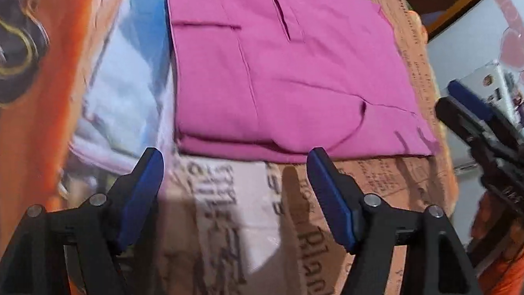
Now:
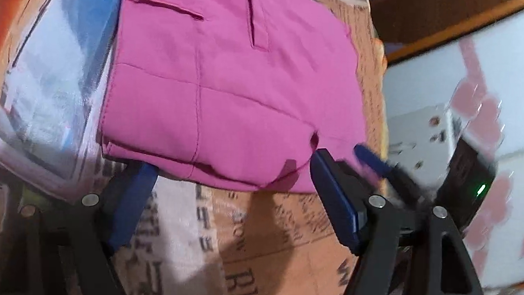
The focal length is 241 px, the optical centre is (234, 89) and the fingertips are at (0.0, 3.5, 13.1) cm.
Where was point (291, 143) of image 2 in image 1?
[342, 114]
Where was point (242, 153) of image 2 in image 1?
[299, 129]
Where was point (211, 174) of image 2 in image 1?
[275, 150]
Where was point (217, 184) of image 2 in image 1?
[281, 157]
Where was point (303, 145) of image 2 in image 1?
[354, 114]
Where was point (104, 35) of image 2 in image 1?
[163, 50]
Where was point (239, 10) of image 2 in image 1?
[270, 14]
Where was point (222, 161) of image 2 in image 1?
[282, 137]
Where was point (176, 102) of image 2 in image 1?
[234, 96]
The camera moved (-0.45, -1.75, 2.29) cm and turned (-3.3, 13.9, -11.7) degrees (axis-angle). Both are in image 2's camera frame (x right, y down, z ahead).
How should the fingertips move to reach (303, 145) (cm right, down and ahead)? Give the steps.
In image 1: (354, 114)
Lens distortion: noticeable, but triangulation still works here
Without the rotation = (354, 114) rotated by (3.3, -13.9, 11.7) degrees = (282, 115)
Parallax in y = 115 − 145 = -30 px
Pixels from centre = 115 − 89 = 26 px
Depth = (focal length × move down − pixels from centre × move ahead) ÷ parallax = (241 × (-1.75) − 26 × 2.29) ÷ (-30) = (-421.75 − 59.54) ÷ (-30) = -481.29 ÷ (-30) = 16.0 cm
Right of the camera ≈ 4.8 cm
Down from the camera ≈ 3.9 cm
Offset = (right, down, depth) − fingertips = (4.8, 3.9, 16.0) − (0.0, 3.5, 13.1) = (4.8, 0.4, 2.9) cm
If I closed now, would that point be between the fingertips? no
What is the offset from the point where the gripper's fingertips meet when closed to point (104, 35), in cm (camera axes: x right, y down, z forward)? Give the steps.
In image 1: (163, 50)
Lens distortion: too large to triangulate
Depth by eye ≈ 11.5 cm
Right of the camera ≈ -7.1 cm
Down from the camera ≈ -3.0 cm
Offset = (right, down, depth) − fingertips = (-7.1, -3.0, 11.5) − (0.0, 3.5, 13.1) = (-7.1, -6.5, -1.6) cm
If I closed now, would that point be between the fingertips? no
